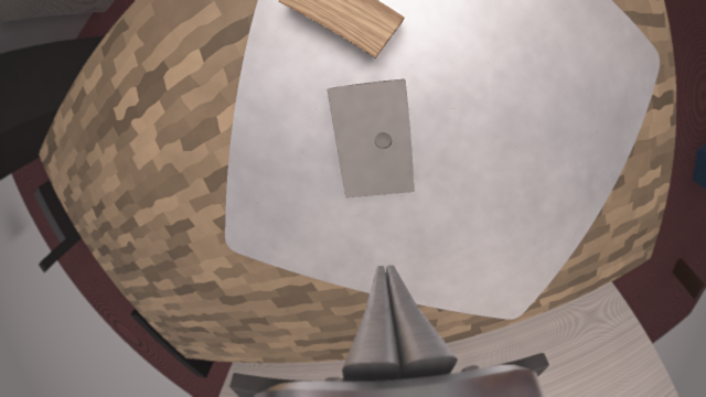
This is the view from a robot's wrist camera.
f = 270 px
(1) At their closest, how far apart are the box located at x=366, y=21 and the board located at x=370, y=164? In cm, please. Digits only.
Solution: 2.0
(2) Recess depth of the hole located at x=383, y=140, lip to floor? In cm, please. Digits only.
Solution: 0.5
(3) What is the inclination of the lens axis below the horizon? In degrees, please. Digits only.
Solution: 62
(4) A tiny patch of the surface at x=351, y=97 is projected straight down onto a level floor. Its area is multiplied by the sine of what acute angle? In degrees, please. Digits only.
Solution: 90
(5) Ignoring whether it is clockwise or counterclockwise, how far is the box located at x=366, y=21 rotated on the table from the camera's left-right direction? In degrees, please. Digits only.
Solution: 34
